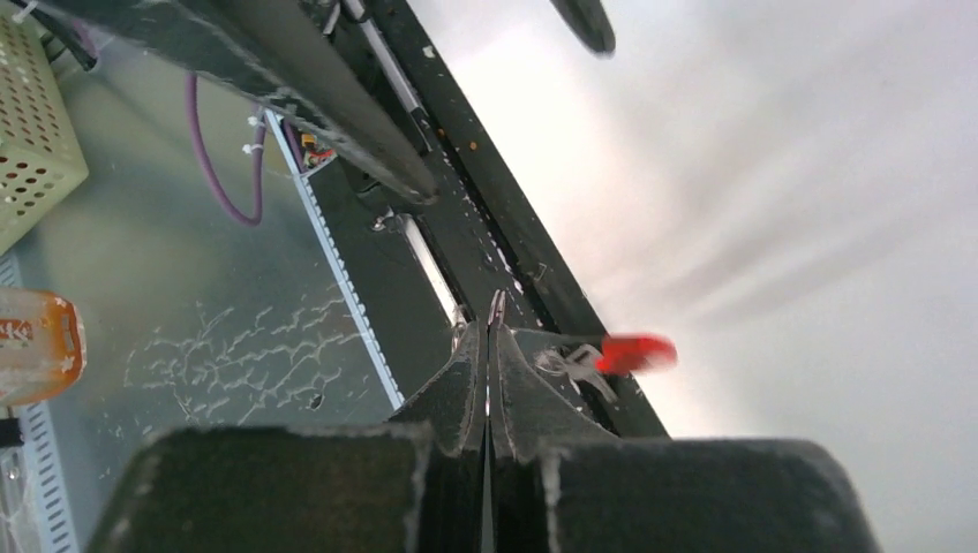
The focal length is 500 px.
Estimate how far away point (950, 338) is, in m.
0.281
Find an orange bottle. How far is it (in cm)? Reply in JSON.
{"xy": [42, 331], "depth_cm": 43.8}
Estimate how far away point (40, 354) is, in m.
0.429
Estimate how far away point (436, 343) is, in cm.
36.8
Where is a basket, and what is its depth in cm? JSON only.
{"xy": [42, 161], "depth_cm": 47.2}
